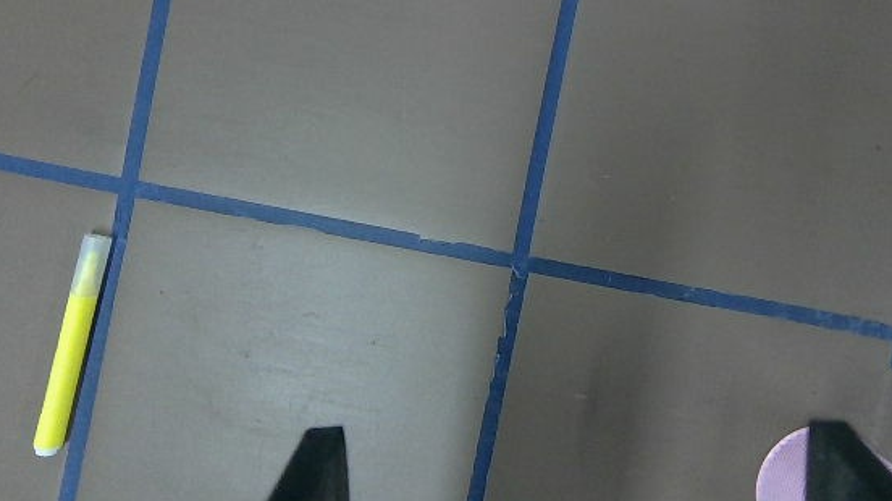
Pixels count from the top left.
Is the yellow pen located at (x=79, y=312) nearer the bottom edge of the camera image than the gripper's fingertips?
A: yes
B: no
B

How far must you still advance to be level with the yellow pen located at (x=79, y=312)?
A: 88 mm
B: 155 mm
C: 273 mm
C

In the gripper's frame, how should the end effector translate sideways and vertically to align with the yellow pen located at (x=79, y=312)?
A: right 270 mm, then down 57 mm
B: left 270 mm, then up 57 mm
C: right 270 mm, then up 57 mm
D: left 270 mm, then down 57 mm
D

